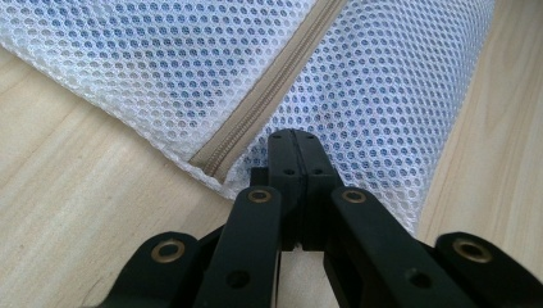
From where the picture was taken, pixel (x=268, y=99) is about 10.7 cm away.
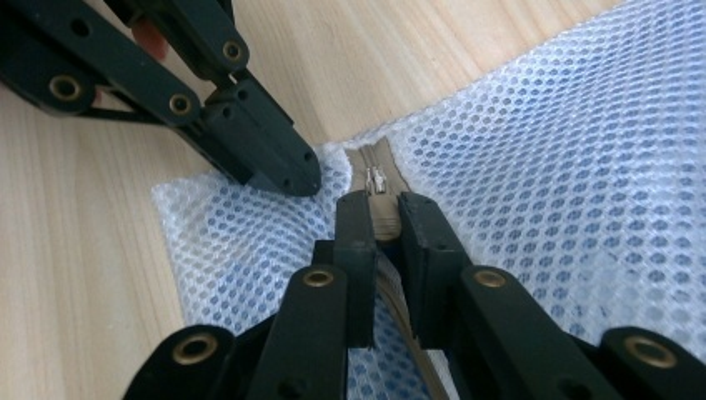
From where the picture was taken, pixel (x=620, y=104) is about 12.4 cm away.
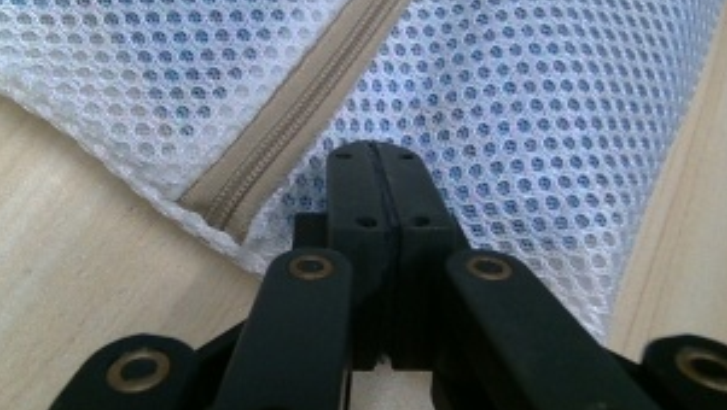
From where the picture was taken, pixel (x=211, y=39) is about 10.0 cm away.
